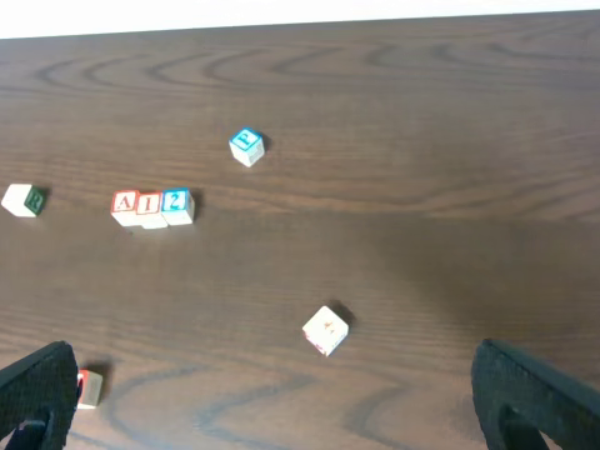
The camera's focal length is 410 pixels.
- How far should the jaws open to grab the cube near (245, 143)? Tell me briefly.
- Just about 0.039 m.
- Which is farther out, the cube near (245, 143) or the block near (326, 329)? Tell me briefly.
- The cube.
- How wide should I open the fingers to get around the block near (326, 329)? Tell me briefly.
- Approximately 0.033 m.
